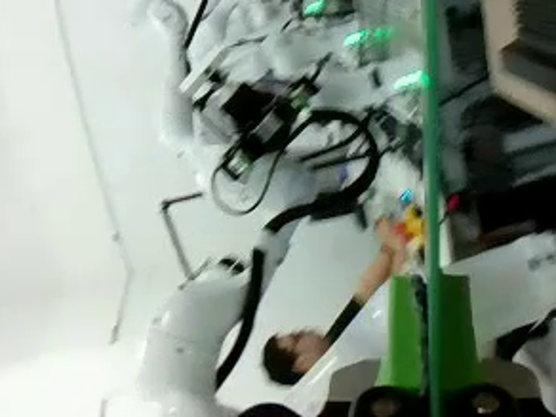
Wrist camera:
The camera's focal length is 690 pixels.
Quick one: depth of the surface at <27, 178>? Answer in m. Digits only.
5.07
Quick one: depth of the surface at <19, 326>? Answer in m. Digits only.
5.04
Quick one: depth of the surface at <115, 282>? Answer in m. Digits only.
5.42
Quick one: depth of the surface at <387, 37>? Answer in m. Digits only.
2.25
